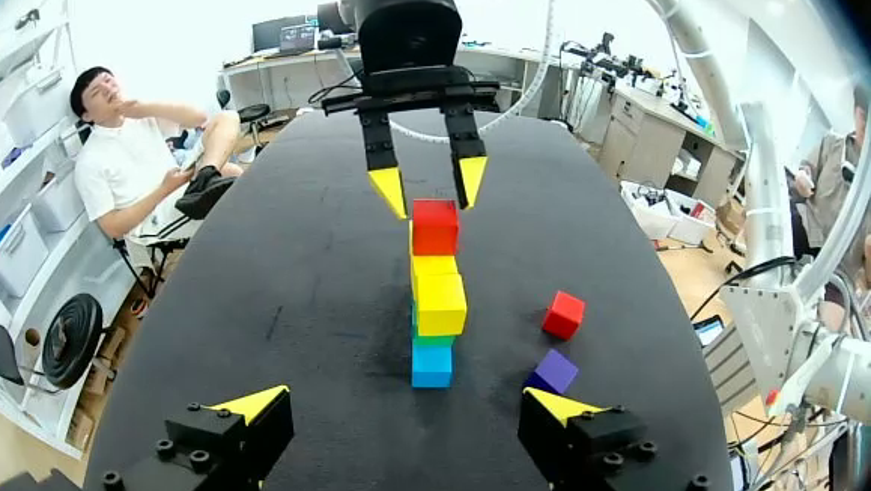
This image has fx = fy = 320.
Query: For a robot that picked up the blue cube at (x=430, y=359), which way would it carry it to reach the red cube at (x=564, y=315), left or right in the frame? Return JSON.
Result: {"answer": "right"}
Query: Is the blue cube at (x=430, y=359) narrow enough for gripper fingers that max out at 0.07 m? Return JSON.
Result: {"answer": true}
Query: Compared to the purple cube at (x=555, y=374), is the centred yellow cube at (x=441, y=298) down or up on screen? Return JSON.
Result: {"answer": "up"}
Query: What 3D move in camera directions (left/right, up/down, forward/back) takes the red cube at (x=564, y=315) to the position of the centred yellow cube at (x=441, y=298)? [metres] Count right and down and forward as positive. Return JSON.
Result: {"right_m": -0.123, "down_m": -0.021, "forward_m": -0.062}
